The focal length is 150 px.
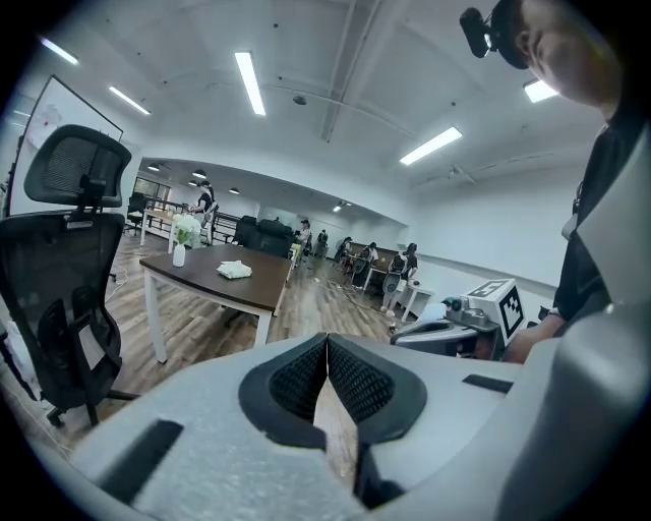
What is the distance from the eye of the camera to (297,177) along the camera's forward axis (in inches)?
128.51

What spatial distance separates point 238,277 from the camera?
815mm

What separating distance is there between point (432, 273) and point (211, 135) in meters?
6.284

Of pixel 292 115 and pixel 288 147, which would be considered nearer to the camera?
pixel 292 115

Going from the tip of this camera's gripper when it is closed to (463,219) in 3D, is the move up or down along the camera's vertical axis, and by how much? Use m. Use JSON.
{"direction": "up", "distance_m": 0.789}

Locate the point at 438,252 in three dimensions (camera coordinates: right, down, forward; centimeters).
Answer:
(240.1, -8.8, 280.1)

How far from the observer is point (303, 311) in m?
2.210

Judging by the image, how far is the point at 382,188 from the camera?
3.557m

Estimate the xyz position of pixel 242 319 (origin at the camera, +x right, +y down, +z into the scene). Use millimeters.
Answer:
(-946, 713, 1567)

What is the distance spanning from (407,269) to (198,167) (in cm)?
730.0

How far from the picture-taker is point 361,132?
8.775ft

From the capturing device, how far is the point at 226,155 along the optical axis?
2.918 m

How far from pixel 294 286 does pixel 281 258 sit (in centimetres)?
157.2

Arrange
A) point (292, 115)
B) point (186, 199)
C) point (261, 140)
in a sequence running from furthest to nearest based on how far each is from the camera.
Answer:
point (186, 199) → point (261, 140) → point (292, 115)

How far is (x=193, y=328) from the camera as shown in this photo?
1.113 meters

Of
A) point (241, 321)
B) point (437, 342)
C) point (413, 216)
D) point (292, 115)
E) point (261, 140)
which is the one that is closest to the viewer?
point (437, 342)

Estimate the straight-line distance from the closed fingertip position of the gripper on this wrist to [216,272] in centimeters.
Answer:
93.3

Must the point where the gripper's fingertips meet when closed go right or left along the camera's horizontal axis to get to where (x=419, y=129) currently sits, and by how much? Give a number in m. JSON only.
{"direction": "right", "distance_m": 1.593}

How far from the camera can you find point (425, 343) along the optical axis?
0.143 metres

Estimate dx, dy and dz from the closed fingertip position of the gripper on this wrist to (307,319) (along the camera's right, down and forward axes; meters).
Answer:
(-0.251, 0.815, 1.938)

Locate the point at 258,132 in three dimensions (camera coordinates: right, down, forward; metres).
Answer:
(-1.610, -3.032, 2.954)

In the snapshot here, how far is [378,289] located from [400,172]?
128.27 inches

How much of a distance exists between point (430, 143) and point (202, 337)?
347.8 cm

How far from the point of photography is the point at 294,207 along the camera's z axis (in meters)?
5.380

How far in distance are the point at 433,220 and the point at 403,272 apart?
63.95 inches

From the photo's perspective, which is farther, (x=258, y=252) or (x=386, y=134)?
(x=386, y=134)

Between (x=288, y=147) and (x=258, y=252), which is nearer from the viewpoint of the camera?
(x=258, y=252)
